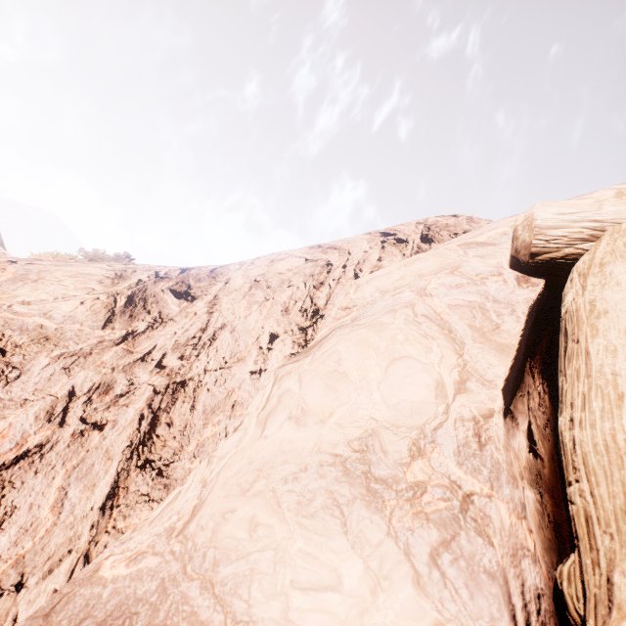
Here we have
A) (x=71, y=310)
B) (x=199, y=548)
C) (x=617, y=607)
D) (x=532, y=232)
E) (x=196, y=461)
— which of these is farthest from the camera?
(x=71, y=310)

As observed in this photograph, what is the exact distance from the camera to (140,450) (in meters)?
1.71

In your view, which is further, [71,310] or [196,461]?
[71,310]

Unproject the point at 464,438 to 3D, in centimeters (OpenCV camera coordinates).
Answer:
(41, 34, 86)

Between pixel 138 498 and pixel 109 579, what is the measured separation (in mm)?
867

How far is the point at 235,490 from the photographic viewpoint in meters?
0.85

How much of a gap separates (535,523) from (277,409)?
2.81 ft

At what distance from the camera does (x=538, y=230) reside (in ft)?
4.97

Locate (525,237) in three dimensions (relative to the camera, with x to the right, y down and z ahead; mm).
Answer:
(1063, -379, 1563)

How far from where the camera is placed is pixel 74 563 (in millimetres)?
1287

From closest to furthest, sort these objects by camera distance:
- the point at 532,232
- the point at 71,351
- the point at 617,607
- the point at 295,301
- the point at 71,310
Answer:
the point at 617,607
the point at 532,232
the point at 71,351
the point at 71,310
the point at 295,301

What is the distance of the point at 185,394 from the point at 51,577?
3.20 feet

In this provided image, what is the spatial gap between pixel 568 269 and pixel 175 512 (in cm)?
188

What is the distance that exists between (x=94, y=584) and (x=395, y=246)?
345 centimetres

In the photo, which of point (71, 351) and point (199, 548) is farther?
point (71, 351)

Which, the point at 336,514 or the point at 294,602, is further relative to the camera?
the point at 336,514

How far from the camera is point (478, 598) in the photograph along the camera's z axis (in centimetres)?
58

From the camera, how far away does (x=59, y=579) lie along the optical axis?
4.05 feet

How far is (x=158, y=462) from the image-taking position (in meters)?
1.70

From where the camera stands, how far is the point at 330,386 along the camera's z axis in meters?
1.07

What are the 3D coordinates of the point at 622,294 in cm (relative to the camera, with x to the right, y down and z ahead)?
(101, -6, 102)

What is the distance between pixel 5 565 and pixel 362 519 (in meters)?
1.46

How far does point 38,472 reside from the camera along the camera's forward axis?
1.46 metres
